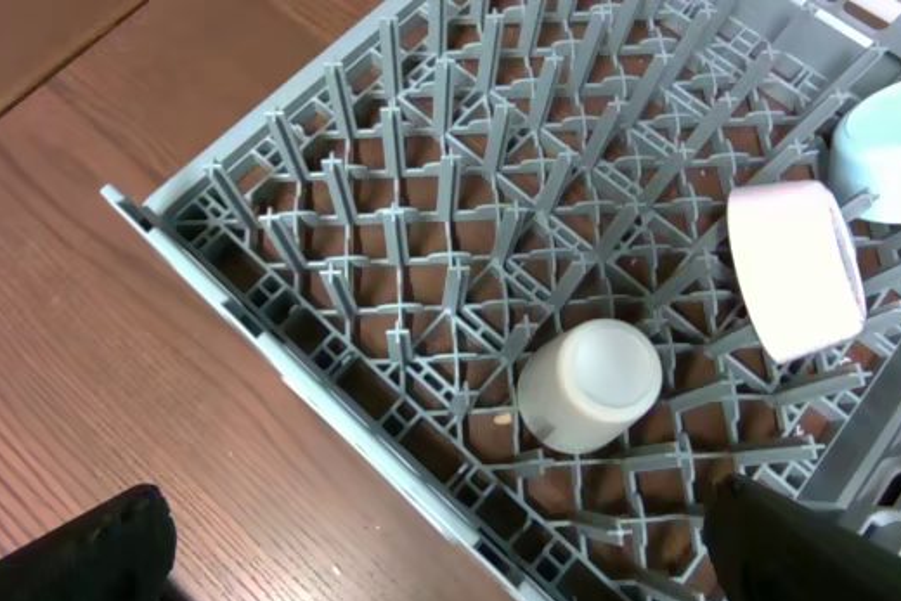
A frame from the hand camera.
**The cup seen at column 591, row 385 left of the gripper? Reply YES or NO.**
NO.

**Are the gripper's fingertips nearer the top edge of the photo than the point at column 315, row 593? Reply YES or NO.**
YES.

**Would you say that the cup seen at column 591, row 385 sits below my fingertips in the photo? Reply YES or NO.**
NO.

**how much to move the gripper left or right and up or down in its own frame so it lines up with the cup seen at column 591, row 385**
It's 85 mm right and 92 mm down.

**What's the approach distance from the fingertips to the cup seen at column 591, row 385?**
Estimated 177 mm.

